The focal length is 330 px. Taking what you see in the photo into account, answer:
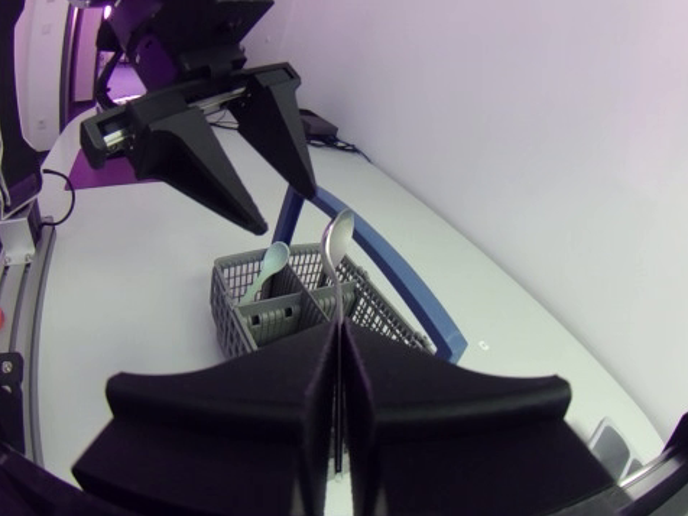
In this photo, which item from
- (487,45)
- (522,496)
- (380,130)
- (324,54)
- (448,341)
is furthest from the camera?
(324,54)

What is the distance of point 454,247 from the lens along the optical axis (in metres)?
0.733

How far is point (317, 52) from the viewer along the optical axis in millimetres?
1219

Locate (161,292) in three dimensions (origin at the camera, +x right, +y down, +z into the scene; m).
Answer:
(-0.248, 0.050, 0.397)

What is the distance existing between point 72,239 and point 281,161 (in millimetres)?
455

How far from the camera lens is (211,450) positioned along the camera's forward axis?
0.118ft

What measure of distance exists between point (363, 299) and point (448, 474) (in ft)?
1.074

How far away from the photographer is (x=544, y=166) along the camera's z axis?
60.5 cm

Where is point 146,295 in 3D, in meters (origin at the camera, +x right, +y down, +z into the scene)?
(-0.264, 0.053, 0.382)

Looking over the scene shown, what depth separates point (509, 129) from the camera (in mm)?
655

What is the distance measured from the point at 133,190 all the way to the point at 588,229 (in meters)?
0.942

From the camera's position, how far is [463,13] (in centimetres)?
65.9

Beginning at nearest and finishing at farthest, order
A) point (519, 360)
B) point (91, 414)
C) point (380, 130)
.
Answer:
point (91, 414) < point (519, 360) < point (380, 130)

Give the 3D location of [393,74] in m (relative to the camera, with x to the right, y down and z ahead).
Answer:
(0.158, -0.575, 0.911)

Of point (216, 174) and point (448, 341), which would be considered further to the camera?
point (448, 341)

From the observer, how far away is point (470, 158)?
76.2 centimetres

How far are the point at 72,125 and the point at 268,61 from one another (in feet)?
4.015

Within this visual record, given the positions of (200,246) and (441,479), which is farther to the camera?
(200,246)

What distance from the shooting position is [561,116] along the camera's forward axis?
541mm

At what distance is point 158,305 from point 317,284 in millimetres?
214

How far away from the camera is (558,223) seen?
60.0 centimetres

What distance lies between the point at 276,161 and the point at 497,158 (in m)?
0.665

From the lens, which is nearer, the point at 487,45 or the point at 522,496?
the point at 522,496
